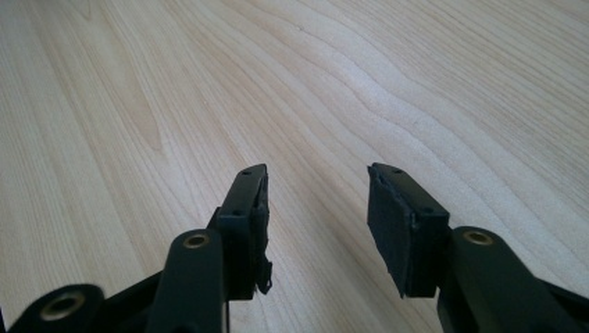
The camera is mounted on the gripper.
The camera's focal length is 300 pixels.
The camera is 14.5 centimetres above the work surface.
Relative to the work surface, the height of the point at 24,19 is 0.0 centimetres.
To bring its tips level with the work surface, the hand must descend 3.8 centimetres.
